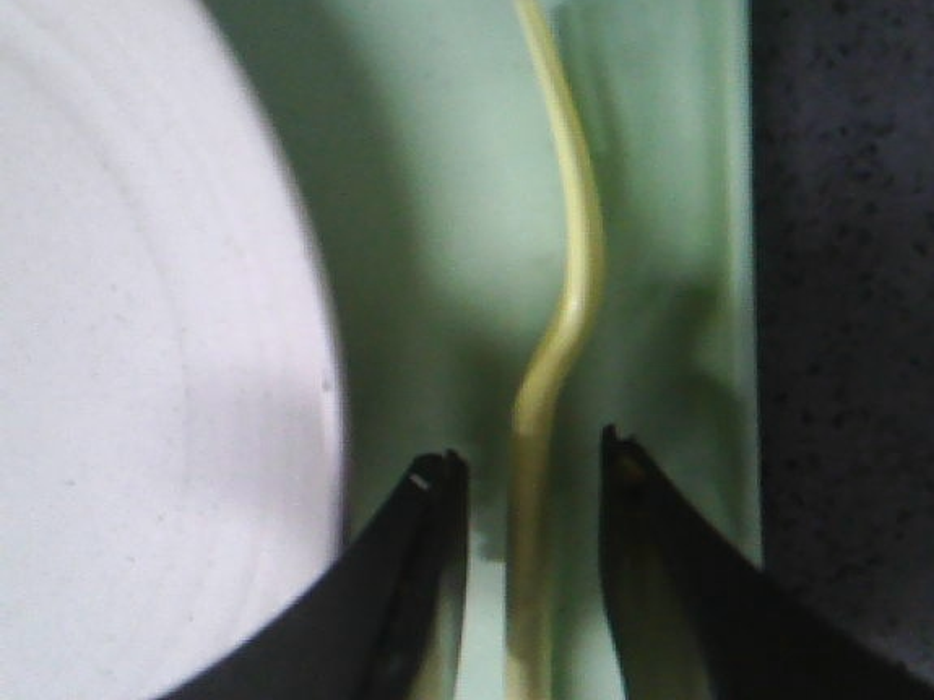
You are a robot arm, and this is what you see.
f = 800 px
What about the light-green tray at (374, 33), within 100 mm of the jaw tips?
yes
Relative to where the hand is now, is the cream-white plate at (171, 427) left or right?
left
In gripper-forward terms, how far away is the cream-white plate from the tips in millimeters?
roughly 26 mm
